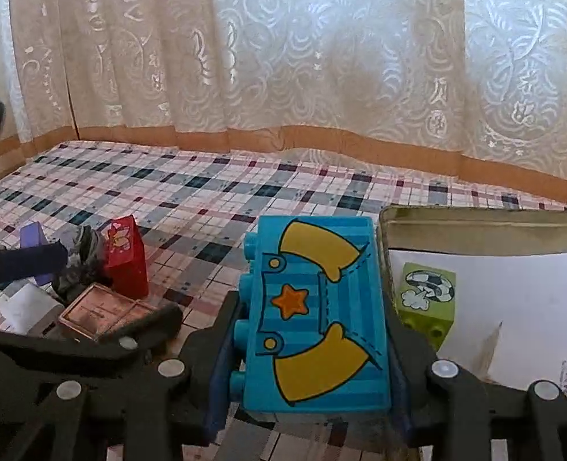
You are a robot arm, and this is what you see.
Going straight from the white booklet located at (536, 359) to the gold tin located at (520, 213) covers 12.8 cm.
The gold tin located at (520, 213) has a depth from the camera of 22.3 cm.
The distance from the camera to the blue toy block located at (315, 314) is 9.7 cm.
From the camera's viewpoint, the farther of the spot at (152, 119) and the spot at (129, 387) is the spot at (152, 119).
